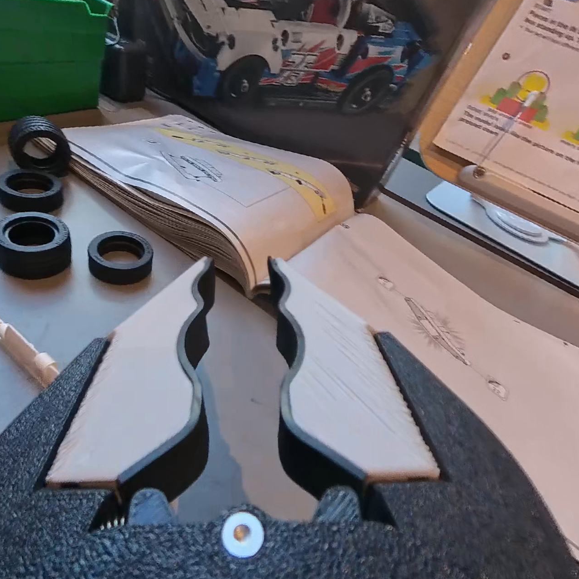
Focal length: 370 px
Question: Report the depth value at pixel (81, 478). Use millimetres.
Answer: I'd estimate 58 mm.

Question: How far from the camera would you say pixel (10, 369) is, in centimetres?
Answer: Maybe 16.9 cm.

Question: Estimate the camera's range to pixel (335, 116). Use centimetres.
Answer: Depth: 40.0 cm.

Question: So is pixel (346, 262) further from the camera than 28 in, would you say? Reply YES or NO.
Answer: NO

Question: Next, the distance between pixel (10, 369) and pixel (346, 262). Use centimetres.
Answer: My estimate is 24.8 cm.

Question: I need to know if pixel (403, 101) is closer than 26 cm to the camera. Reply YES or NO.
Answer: NO

